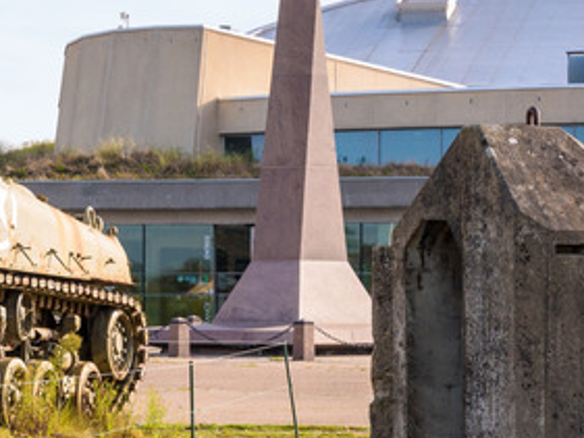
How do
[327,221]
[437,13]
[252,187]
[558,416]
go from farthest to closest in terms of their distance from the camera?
[437,13] → [252,187] → [327,221] → [558,416]

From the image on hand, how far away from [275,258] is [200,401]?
364 inches

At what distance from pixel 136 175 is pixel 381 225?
636cm

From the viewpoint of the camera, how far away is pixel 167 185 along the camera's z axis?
4114 cm

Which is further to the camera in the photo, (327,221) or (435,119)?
(435,119)

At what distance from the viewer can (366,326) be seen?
30845mm

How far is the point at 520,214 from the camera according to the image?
9.70 m

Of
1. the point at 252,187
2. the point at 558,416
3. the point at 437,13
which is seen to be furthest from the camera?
the point at 437,13

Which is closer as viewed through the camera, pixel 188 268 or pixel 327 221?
pixel 327 221

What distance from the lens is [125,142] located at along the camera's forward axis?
45.6 metres

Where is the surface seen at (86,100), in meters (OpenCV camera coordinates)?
(-6.02, -3.47, 49.14)

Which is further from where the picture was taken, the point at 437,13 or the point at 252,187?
the point at 437,13

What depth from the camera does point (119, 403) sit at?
17.3 meters

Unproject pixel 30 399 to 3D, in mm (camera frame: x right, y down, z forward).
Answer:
(-2354, 1627, 15010)

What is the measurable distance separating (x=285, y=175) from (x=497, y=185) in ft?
67.9

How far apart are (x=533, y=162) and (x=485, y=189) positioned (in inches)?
14.9

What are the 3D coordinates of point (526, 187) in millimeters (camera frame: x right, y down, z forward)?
(1362, -180, 9958)

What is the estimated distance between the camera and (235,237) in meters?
41.6

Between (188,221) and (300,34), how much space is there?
11.9 m

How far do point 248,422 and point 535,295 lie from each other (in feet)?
33.1

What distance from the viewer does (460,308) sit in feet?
35.8

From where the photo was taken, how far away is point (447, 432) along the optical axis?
10.8 meters

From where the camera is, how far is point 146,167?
1697 inches
